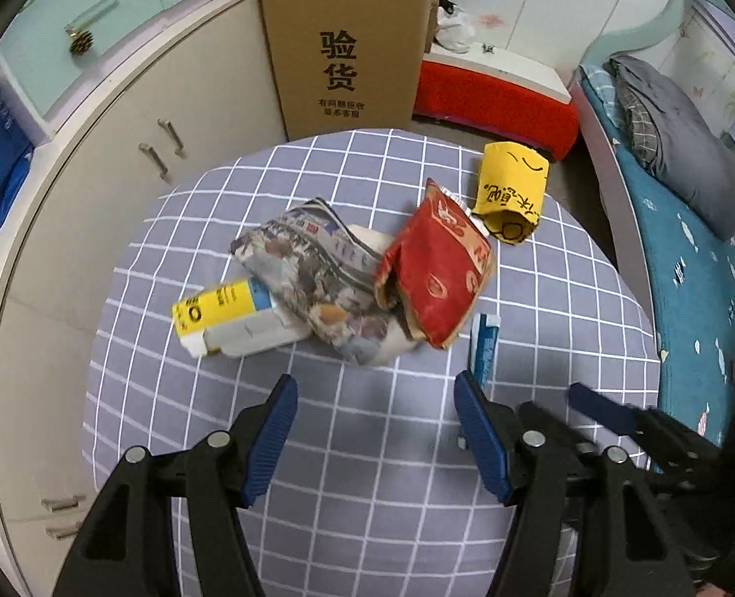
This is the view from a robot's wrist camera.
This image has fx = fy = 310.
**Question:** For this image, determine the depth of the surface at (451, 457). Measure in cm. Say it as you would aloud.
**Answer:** Twenty centimetres.

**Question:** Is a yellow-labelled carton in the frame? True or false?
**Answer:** True.

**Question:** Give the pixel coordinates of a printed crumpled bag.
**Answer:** (317, 277)

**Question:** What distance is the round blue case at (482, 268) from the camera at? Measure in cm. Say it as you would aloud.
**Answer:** Round blue case not visible.

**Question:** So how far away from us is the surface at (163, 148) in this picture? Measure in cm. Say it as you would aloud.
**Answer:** Forty-seven centimetres.

